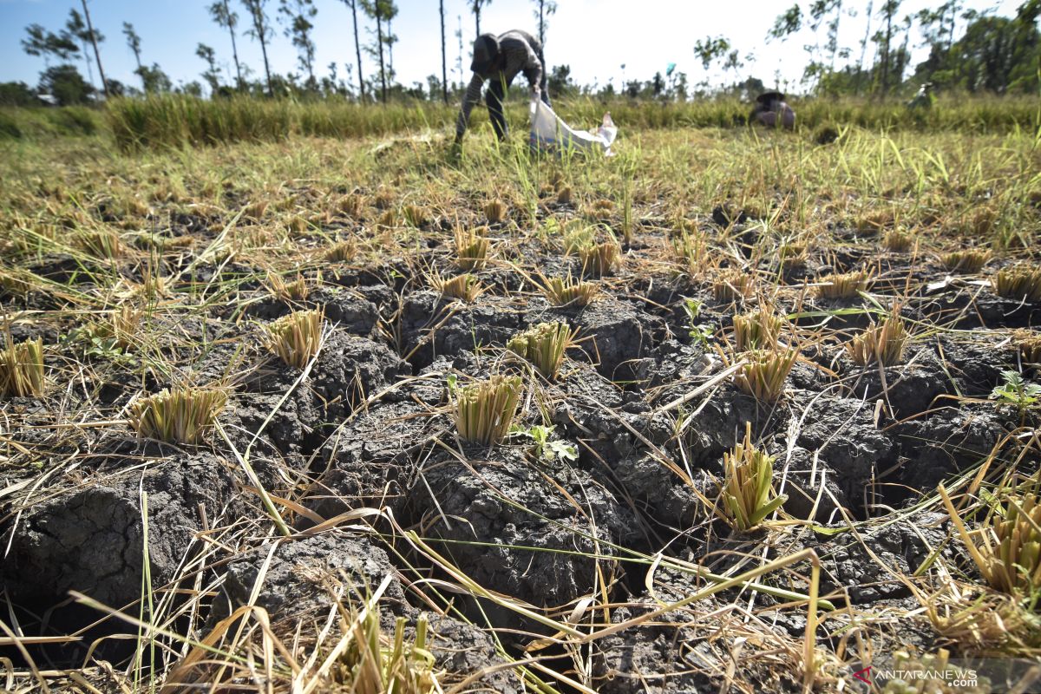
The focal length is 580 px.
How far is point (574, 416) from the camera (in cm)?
198.0
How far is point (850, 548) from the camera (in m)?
1.67
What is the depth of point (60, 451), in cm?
184.0
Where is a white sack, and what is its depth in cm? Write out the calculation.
Location: (566, 134)
Edges: (531, 124), (613, 140)
Size in the image = sqrt((613 - 531)^2 + (140 - 124)^2) = 84 px
True size: about 65.0 cm
Distance = focal length * true size / size in the image = 580 * 65.0 / 84 = 448.8 cm
